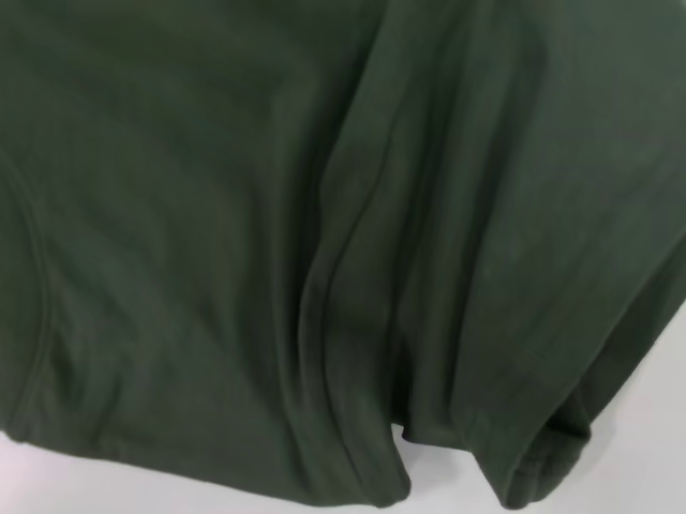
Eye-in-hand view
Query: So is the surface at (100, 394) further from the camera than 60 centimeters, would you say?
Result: no
